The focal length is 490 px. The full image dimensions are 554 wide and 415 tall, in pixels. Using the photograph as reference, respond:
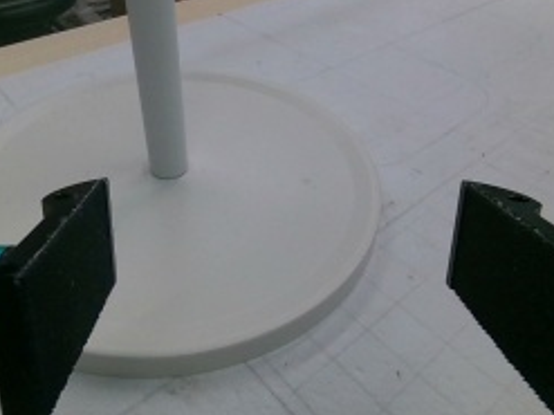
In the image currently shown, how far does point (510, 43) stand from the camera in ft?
1.382

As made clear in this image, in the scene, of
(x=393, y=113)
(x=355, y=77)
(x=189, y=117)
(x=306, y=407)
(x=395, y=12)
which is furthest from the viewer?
(x=395, y=12)

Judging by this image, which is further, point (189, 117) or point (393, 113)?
point (393, 113)

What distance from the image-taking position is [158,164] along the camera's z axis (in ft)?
0.761

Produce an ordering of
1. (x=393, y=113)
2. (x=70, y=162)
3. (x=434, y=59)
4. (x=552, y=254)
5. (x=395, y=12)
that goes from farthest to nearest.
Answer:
(x=395, y=12) → (x=434, y=59) → (x=393, y=113) → (x=70, y=162) → (x=552, y=254)

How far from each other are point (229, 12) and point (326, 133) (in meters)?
0.222

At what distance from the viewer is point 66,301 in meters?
0.079

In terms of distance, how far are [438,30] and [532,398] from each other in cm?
34.2

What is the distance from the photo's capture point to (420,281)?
217mm

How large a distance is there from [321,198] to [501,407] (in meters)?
0.109

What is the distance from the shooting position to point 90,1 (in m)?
2.043

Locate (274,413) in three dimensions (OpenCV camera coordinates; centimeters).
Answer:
(-0.1, 6.9, 16.7)

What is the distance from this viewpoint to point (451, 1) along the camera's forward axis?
0.495 metres

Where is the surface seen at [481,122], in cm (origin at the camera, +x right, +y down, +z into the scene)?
(12.9, -5.5, 32.0)

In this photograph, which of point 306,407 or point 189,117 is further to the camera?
point 189,117

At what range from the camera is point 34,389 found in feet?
0.227

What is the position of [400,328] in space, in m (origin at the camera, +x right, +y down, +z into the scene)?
(0.048, 0.047, 0.198)

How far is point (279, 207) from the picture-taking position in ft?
0.748

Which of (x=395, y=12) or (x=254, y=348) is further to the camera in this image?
(x=395, y=12)

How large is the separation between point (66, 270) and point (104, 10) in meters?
2.178

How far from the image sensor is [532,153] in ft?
0.978

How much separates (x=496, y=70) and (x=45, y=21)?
95.9 cm

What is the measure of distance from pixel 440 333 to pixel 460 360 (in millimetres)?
12
